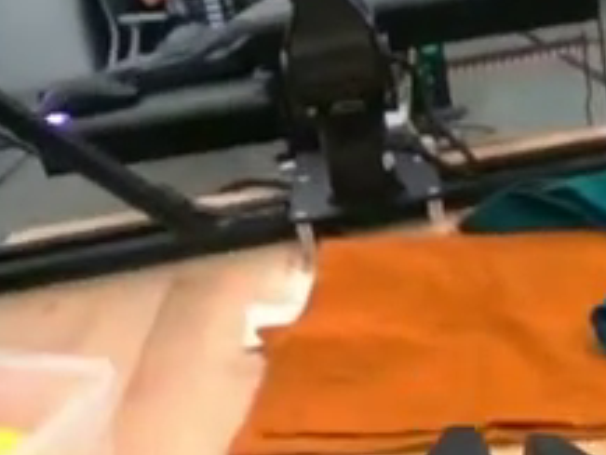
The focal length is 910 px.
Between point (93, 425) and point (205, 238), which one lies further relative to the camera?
point (205, 238)

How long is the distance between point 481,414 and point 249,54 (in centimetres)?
80.8

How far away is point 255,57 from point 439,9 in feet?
0.735

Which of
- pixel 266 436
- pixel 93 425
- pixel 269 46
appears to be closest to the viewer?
pixel 93 425

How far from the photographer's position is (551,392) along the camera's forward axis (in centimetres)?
43.9

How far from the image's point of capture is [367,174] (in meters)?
0.750

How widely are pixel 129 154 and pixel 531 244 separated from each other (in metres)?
0.628

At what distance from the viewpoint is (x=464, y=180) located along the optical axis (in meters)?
0.759

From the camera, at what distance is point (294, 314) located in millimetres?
598

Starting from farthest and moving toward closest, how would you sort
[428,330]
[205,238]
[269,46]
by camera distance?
[269,46] > [205,238] > [428,330]

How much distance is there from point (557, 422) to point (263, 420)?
0.153 m

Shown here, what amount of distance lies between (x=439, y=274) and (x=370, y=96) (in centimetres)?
20.7

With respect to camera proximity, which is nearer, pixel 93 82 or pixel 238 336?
pixel 238 336

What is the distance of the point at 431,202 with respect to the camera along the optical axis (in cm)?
72.8

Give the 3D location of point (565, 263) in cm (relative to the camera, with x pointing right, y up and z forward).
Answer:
(16.6, -2.3, 55.8)

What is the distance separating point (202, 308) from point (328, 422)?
0.216 meters

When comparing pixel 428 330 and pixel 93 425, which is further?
pixel 428 330

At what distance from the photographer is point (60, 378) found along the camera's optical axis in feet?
1.426

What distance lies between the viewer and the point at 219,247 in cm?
76.3

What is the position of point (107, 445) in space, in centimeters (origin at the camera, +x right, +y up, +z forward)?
(-8.8, -10.0, 42.0)

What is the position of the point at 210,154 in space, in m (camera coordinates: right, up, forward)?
(-0.104, 0.083, 1.103)

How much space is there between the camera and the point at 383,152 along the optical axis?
2.469ft

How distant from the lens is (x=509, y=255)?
57.6cm
